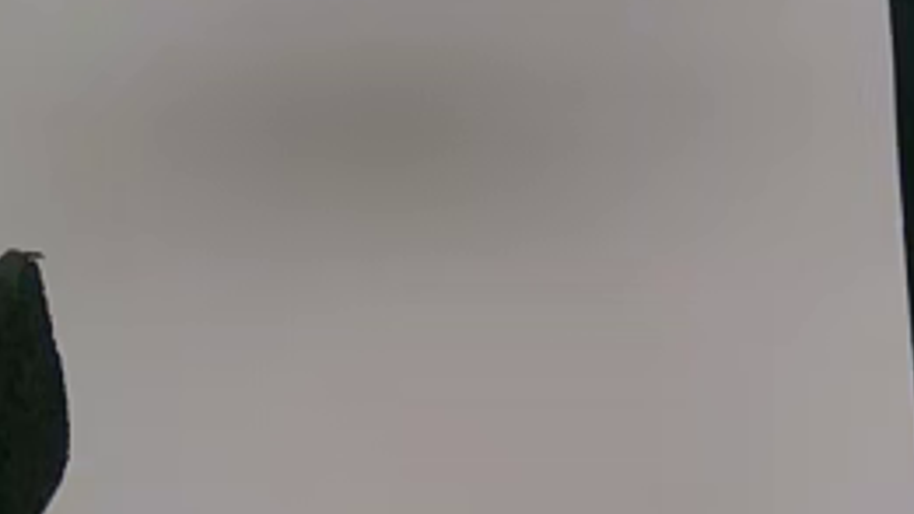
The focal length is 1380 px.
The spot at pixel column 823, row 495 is 0.0 cm above the table.
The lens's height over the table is 43.1 cm.
